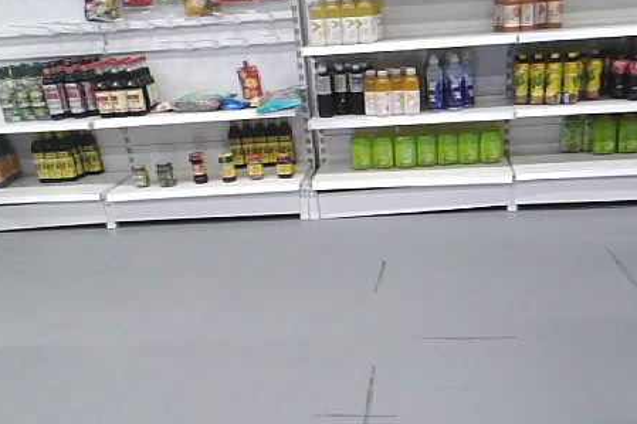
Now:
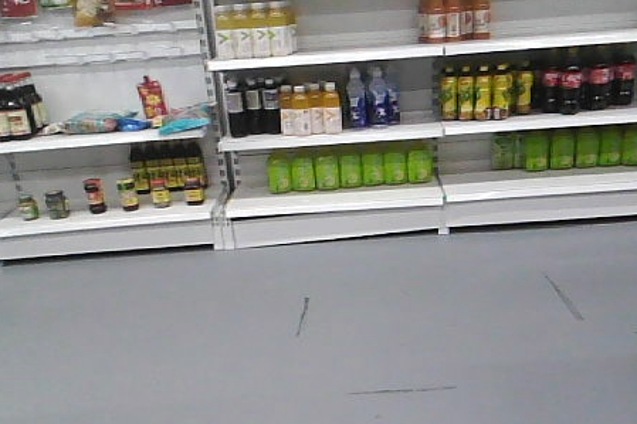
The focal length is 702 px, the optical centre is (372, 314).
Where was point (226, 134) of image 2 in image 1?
[314, 114]
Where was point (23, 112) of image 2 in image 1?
[140, 91]
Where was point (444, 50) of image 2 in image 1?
[518, 38]
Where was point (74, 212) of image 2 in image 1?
[180, 181]
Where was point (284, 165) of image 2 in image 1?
[366, 143]
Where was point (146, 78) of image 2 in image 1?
[245, 63]
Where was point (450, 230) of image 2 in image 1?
[518, 207]
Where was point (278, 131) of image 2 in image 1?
[362, 112]
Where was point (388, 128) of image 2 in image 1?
[462, 110]
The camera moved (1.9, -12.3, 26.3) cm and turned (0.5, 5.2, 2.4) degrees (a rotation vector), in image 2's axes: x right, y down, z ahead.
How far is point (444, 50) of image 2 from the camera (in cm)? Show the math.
Same point in image 1: (518, 38)
Lens distortion: small
With the camera's turn undone = (518, 38) rotated by (-0.5, -5.2, -2.4) degrees = (441, 44)
Parallax in y = 44 − 50 = -6 px, too small to triangulate
Depth ≈ 272.8 cm
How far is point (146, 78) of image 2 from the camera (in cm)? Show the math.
Same point in image 1: (245, 63)
Lens distortion: small
With the camera's turn undone = (245, 63) rotated by (-0.5, -5.2, -2.4) degrees = (168, 72)
Parallax in x = 168 − 146 = 22 px
Pixels from centre = 168 − 372 = -204 px
Depth = (focal length × move right − pixels from centre × move ahead) / parallax = (702 × 1.9 − (-204) × 26.3) / 22 = (1333.8 − (-5365.2)) / 22 = 6699 / 22 = 304.5 cm
